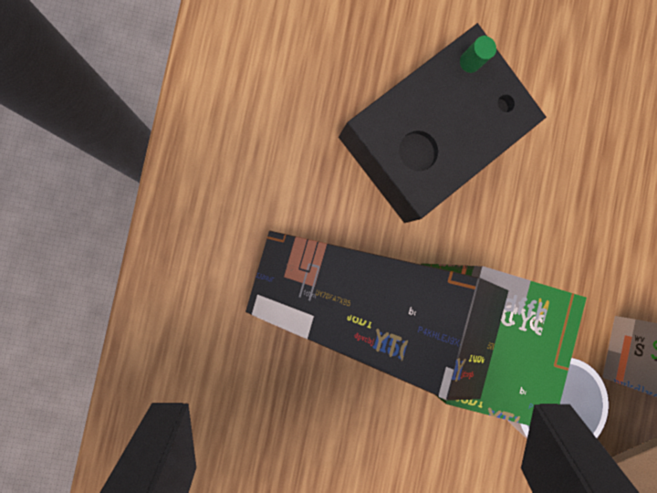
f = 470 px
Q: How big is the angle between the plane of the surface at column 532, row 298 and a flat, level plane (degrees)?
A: 0 degrees
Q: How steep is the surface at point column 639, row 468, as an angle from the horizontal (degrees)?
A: 50 degrees
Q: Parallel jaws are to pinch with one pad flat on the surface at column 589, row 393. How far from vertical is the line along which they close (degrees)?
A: 86 degrees
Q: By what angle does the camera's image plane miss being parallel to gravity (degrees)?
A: 83 degrees
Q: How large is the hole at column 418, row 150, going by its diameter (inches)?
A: 1 inch
